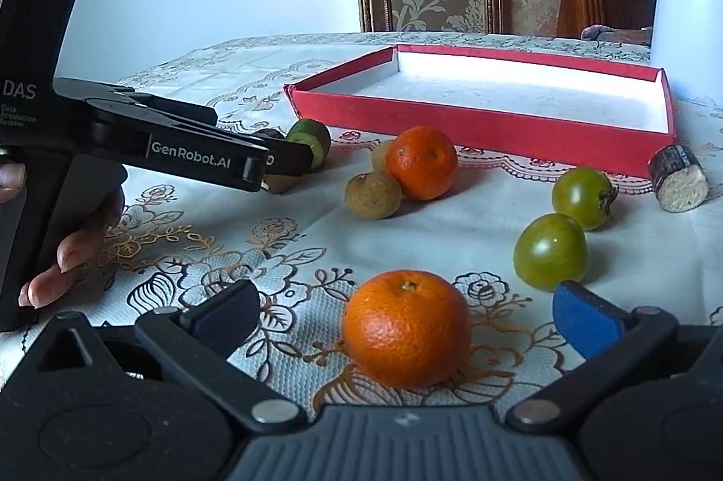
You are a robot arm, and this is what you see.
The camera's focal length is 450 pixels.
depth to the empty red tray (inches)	12.3
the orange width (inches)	1.7
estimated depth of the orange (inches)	5.0
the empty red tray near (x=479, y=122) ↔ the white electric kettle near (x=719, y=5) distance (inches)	12.7
